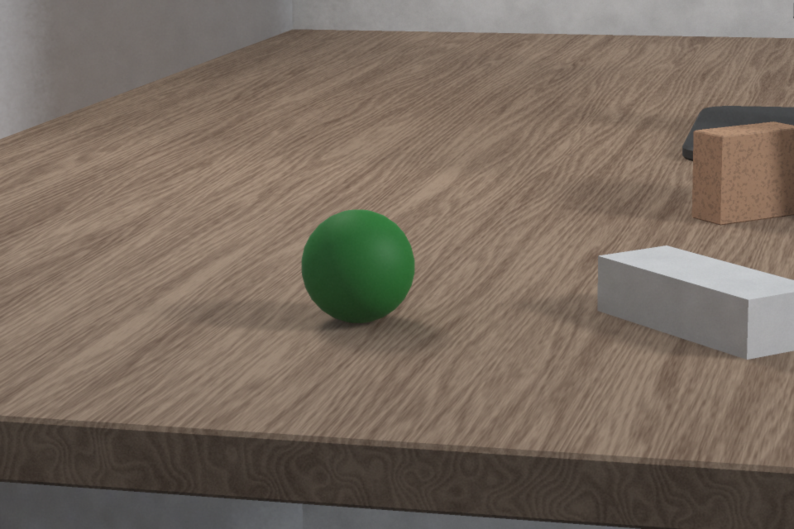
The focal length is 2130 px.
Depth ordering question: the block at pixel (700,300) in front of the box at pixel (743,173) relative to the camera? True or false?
True
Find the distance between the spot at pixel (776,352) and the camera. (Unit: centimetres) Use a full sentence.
The picture puts the spot at pixel (776,352) at a depth of 100 cm.
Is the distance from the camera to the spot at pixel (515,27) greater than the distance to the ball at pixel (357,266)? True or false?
True
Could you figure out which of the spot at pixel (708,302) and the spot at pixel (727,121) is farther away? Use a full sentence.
Of the spot at pixel (708,302) and the spot at pixel (727,121), the one with the larger depth is the spot at pixel (727,121).
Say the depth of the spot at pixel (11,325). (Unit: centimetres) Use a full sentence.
Relative to the camera, the spot at pixel (11,325) sits at a depth of 107 cm.
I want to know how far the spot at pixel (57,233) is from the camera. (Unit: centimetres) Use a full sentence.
The spot at pixel (57,233) is at a depth of 129 cm.
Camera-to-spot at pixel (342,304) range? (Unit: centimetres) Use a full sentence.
Seen from the camera, the spot at pixel (342,304) lies at a depth of 104 cm.
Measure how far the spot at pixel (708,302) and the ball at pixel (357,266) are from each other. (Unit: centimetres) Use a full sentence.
As the crow flies, the spot at pixel (708,302) to the ball at pixel (357,266) is 17 cm.
